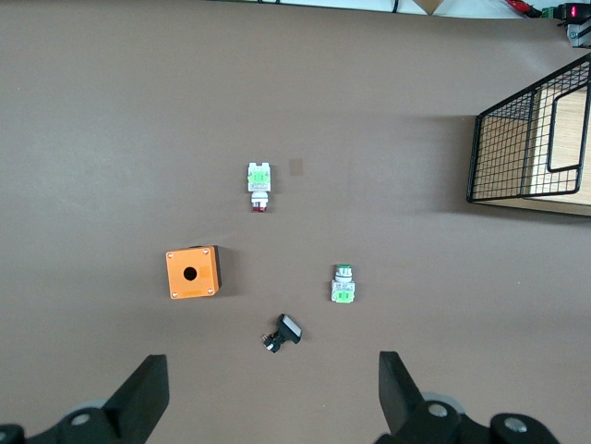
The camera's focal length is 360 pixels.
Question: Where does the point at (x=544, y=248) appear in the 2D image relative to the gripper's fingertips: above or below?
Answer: above

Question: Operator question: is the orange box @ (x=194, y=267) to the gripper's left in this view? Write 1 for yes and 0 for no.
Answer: 1

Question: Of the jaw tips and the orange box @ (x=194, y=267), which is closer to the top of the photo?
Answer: the orange box @ (x=194, y=267)

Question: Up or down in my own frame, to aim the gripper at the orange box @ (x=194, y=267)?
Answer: down

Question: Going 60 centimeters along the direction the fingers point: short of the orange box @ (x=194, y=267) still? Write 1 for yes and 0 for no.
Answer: 0

